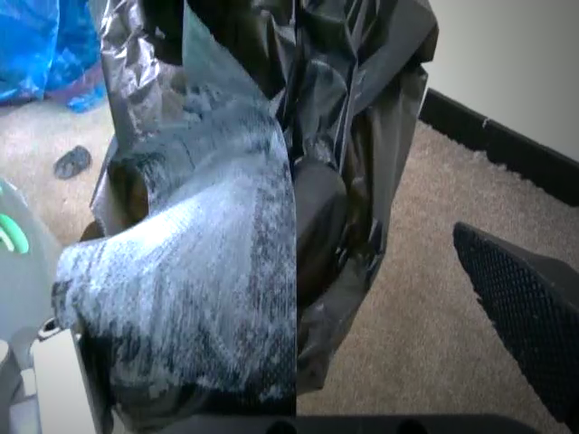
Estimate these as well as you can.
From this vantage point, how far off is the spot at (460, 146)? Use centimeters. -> ~53.6 cm
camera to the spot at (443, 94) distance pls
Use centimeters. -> ~53.8 cm
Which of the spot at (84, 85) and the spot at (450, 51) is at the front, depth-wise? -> the spot at (450, 51)
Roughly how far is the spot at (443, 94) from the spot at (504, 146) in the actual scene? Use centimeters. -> ~12.2 cm
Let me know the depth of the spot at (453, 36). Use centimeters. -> ~48.6 cm
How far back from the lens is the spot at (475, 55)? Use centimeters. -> ~47.6 cm
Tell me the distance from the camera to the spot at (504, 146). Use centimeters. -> ~49.3 cm
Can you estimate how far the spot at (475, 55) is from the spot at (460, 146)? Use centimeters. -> ~11.9 cm
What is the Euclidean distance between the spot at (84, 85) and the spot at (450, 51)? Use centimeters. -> ~74.0 cm
